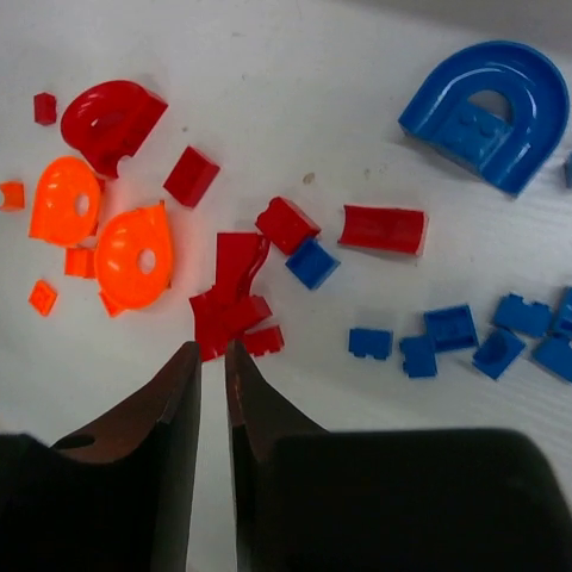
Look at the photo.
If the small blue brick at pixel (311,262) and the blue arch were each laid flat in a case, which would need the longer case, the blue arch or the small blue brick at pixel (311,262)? the blue arch
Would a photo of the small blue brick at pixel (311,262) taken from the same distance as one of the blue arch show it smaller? yes
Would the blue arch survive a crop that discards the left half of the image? yes
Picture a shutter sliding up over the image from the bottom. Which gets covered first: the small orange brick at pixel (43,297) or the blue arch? the small orange brick
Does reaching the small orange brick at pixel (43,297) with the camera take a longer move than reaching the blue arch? yes
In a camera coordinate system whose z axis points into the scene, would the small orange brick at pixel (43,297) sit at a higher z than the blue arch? yes
